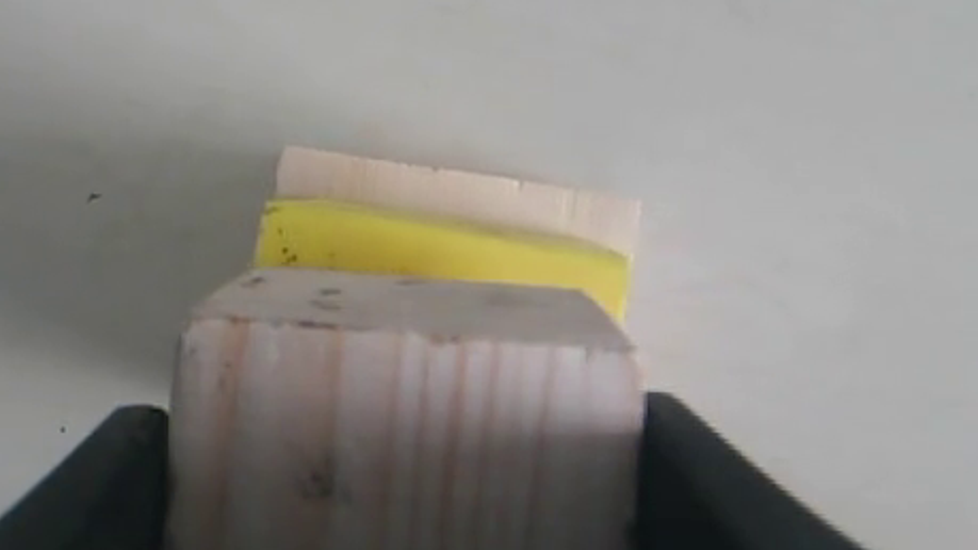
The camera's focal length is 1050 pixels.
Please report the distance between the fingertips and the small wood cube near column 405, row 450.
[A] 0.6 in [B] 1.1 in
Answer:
[A]
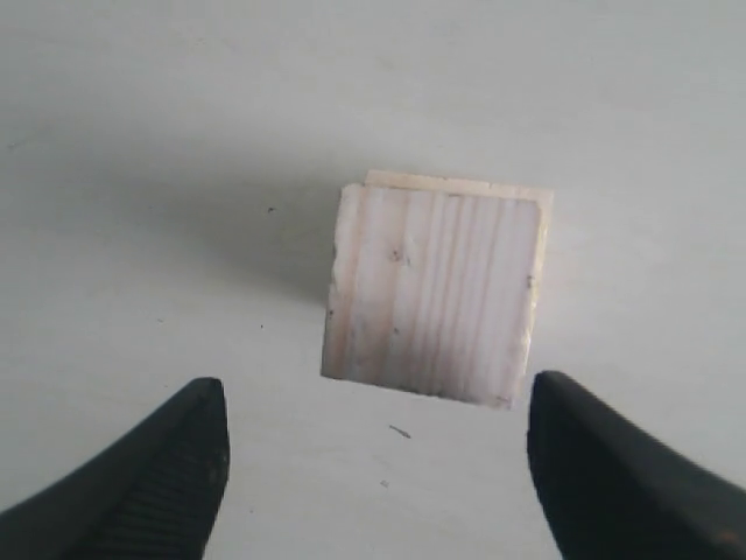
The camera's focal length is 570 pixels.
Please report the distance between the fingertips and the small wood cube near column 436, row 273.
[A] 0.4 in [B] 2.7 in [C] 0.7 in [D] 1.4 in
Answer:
[D]
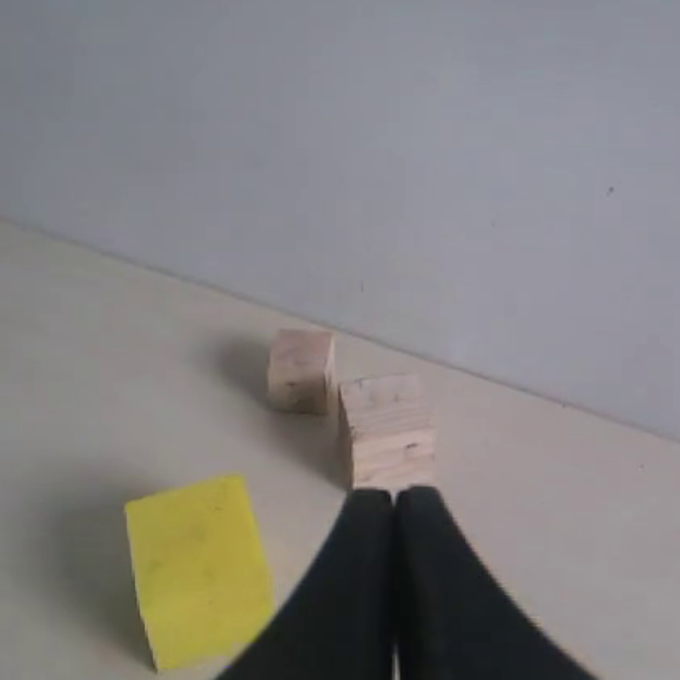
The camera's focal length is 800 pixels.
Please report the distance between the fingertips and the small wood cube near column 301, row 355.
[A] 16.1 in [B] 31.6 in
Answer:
[A]
